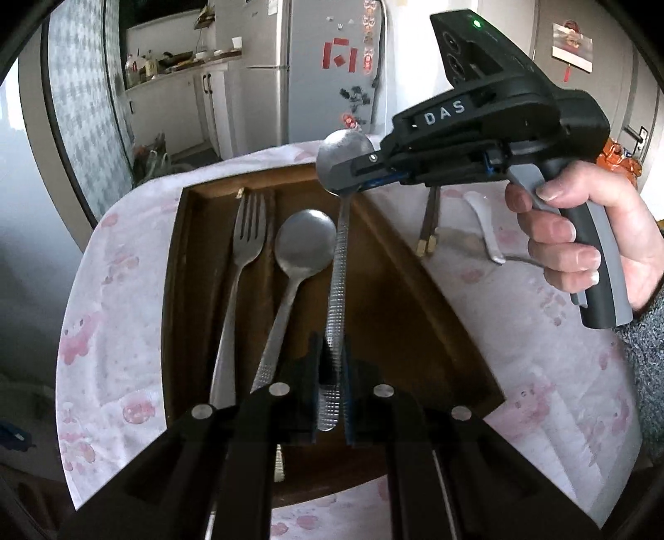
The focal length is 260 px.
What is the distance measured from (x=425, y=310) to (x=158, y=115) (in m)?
2.076

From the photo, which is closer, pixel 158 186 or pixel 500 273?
pixel 500 273

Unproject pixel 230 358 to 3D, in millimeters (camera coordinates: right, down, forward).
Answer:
(-57, 47, 133)

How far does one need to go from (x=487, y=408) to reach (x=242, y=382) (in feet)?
0.457

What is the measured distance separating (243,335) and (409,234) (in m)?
0.176

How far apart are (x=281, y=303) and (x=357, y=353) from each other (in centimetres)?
5.7

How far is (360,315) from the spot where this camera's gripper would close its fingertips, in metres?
0.043

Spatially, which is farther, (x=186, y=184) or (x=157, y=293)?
(x=186, y=184)

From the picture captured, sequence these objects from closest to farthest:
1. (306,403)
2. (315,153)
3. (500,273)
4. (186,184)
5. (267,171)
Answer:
(306,403) → (500,273) → (267,171) → (186,184) → (315,153)

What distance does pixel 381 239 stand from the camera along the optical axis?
20.8cm

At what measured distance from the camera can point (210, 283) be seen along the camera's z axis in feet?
0.579

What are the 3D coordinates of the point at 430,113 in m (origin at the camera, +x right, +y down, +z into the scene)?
(0.049, -0.079, 0.099)

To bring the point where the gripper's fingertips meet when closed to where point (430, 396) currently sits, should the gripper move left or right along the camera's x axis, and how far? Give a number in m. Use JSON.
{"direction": "right", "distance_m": 0.061}

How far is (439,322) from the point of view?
0.513 feet

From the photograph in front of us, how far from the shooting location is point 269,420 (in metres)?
0.063

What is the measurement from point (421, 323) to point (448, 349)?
0.027m

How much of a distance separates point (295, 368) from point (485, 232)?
0.262 metres

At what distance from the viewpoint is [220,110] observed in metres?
1.061

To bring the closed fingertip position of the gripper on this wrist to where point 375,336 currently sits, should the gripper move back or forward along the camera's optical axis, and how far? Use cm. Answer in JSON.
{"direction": "forward", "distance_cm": 2.8}

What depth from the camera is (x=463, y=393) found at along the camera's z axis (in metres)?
0.129

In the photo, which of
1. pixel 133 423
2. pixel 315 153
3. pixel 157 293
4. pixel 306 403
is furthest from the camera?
pixel 315 153

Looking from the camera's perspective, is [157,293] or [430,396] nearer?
[430,396]

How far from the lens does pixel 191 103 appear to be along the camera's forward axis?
4.473 feet

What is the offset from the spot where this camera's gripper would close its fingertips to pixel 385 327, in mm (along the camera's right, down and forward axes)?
(37, 0, 32)

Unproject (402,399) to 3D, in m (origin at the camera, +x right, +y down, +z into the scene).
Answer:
(0.022, 0.038, 0.070)

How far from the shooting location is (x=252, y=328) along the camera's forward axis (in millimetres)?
153

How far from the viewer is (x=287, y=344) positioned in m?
0.149
